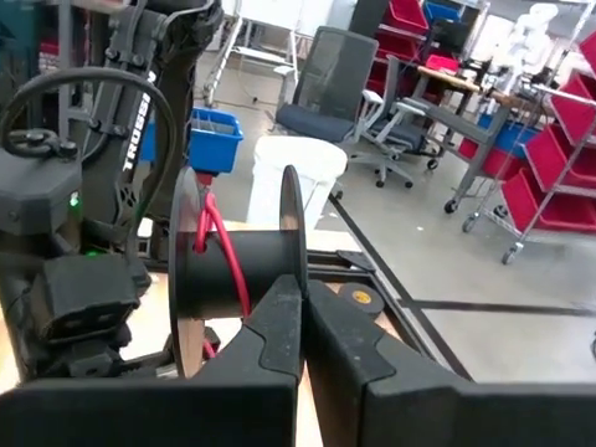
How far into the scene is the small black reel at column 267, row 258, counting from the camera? roughly 0.118 metres
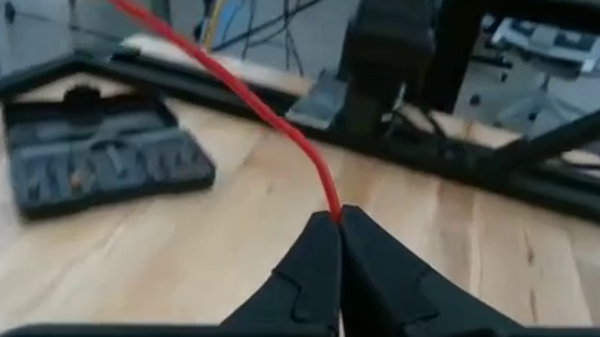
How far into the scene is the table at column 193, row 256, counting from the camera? roughly 0.351 metres
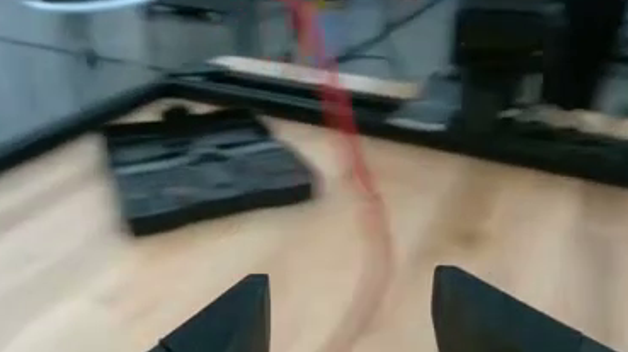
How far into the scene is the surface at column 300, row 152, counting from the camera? roughly 0.537 metres
